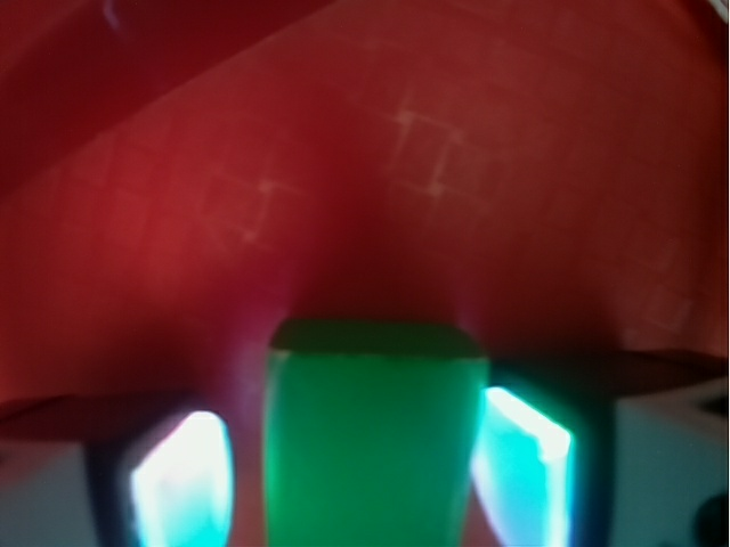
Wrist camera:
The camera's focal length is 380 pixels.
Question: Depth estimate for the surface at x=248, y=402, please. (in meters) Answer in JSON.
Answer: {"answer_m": 0.069}

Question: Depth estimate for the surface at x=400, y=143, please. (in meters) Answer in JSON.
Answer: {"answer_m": 0.060}

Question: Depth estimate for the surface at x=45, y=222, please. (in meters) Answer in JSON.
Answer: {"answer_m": 0.063}

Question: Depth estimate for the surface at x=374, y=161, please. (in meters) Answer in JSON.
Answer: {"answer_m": 0.061}

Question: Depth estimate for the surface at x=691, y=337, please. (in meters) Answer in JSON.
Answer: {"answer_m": 0.065}

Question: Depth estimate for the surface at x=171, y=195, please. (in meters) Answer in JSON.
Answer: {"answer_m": 0.062}

